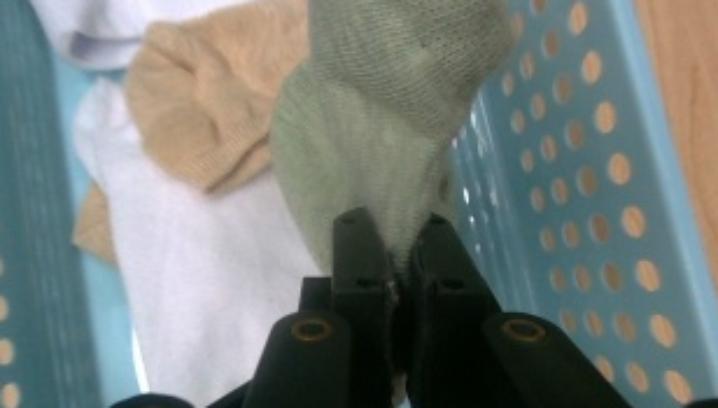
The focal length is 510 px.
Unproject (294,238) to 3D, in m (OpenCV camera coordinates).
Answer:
(-0.023, 0.013, 0.180)

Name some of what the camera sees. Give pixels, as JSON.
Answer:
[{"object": "sock", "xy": [381, 99]}]

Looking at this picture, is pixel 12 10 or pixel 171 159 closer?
pixel 171 159

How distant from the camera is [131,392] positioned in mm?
184

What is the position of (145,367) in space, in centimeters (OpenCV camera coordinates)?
(-7.1, 5.5, 16.4)

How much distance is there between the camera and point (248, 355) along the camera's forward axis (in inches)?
6.64

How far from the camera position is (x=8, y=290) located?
0.566ft

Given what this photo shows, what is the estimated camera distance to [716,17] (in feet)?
0.771

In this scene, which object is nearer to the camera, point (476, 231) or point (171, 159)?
point (171, 159)

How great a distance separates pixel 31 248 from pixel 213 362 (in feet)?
0.286

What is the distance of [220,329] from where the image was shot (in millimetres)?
167

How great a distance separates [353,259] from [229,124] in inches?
4.31

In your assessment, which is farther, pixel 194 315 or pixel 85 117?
pixel 85 117

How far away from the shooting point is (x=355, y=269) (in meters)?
0.081

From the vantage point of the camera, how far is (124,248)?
17.0 centimetres

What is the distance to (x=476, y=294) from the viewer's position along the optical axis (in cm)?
7.6

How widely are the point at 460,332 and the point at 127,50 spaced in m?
0.180

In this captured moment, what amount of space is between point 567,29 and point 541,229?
0.070 metres
